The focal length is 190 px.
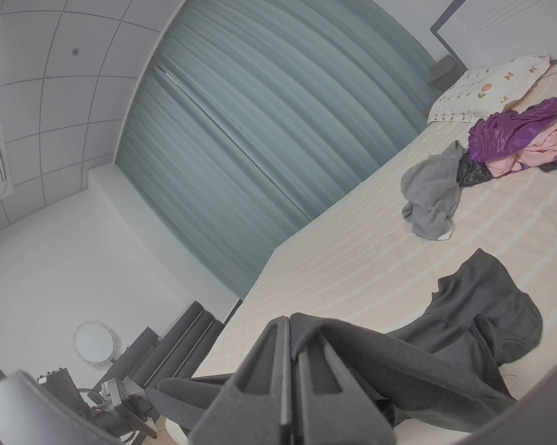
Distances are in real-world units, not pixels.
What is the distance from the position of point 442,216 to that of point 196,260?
2754 mm

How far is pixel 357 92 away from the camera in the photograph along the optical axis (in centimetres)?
123.3

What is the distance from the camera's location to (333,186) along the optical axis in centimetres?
161.1

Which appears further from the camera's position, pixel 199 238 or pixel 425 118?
pixel 199 238

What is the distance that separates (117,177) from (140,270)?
4.560ft

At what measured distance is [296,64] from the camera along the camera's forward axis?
1.266 metres

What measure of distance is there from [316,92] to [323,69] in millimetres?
191

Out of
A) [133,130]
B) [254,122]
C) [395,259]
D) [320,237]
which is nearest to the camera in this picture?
[395,259]

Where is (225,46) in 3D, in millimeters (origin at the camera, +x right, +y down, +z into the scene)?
(-491, -1567, 1340)

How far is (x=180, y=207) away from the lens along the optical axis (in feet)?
7.550

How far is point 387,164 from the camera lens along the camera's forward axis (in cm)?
107.9

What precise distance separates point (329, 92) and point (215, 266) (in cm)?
238.3

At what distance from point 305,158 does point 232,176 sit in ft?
2.460

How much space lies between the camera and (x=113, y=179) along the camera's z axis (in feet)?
7.507

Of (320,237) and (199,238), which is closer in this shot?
(320,237)

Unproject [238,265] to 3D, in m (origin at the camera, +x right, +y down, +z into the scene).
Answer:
(-0.504, 0.545, 2.409)

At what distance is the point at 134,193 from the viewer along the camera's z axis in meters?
2.434

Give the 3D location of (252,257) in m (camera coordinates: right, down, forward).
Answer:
(-0.309, 0.405, 2.257)

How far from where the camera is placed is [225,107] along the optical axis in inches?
62.77

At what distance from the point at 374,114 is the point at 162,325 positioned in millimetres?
3187

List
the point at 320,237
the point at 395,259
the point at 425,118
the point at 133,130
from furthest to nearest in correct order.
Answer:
the point at 133,130
the point at 425,118
the point at 320,237
the point at 395,259

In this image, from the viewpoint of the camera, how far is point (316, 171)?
1.602m

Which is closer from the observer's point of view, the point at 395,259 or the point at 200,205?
the point at 395,259
